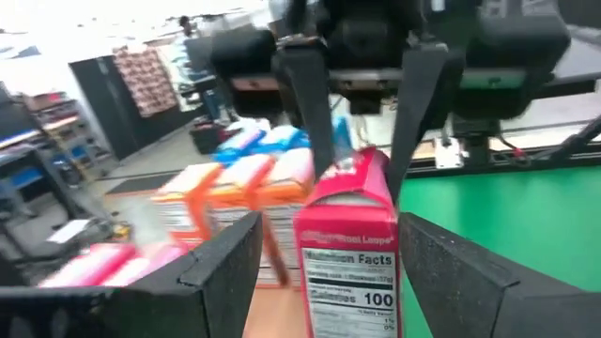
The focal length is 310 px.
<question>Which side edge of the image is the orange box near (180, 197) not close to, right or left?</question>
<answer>right</answer>
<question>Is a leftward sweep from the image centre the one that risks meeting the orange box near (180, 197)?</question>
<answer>yes</answer>
